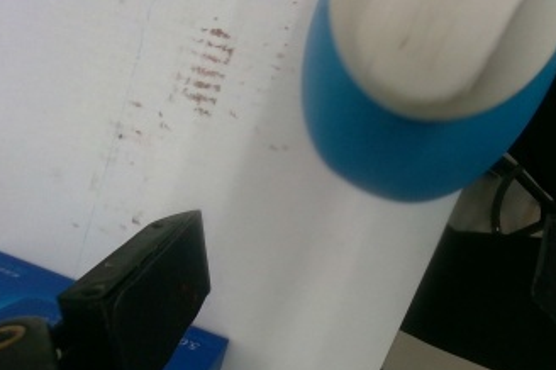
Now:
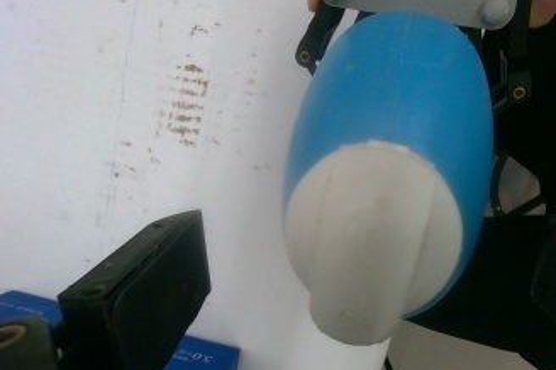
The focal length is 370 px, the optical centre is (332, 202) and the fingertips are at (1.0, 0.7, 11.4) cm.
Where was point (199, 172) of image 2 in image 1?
[210, 144]
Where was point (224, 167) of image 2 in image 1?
[238, 142]
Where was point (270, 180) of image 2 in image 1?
[286, 162]
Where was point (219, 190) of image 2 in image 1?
[229, 167]
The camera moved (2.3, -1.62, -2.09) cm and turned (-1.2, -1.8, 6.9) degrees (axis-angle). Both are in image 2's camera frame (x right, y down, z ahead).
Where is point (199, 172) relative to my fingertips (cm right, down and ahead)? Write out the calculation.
In image 1: (210, 144)
Lens distortion: small
With the camera's turn undone = (210, 144) rotated by (1.2, 1.8, -6.9) degrees = (216, 151)
Parallax in y = 151 - 172 = -21 px
Pixels from centre = 151 - 202 = -51 px
Depth = (focal length · move down - pixels from centre · move ahead) / parallax = (370 · (-1.62) - (-51) · (-2.09)) / (-21) = (-599.4 - 106.59) / (-21) = -705.99 / (-21) = 33.6 cm
Right of the camera = (x - centre x) · depth / focal length = (199 - 332) · 33.6 / 370 = -12.1 cm
Down from the camera = (y - centre y) · depth / focal length = (172 - 202) · 33.6 / 370 = -2.7 cm
From the fingertips = (right, down, depth) - fingertips = (-12.1, -2.7, 33.6) - (1.0, 0.7, 11.4) = (-13.1, -3.4, 22.2) cm
Between the fingers? no
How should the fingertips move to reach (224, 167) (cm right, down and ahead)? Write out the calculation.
In image 1: (238, 142)
Lens distortion: small
With the camera's turn undone = (238, 142) rotated by (1.2, 1.8, -6.9) degrees = (243, 146)
Parallax in y = 146 - 167 = -21 px
Pixels from centre = 146 - 202 = -56 px
Depth = (focal length · move down - pixels from centre · move ahead) / parallax = (370 · (-1.62) - (-56) · (-2.09)) / (-21) = (-599.4 - 117.04) / (-21) = -716.44 / (-21) = 34.1 cm
Right of the camera = (x - centre x) · depth / focal length = (224 - 332) · 34.1 / 370 = -10.0 cm
Down from the camera = (y - centre y) · depth / focal length = (167 - 202) · 34.1 / 370 = -3.2 cm
From the fingertips = (right, down, depth) - fingertips = (-10.0, -3.2, 34.1) - (1.0, 0.7, 11.4) = (-11.0, -3.9, 22.7) cm
Between the fingers? no
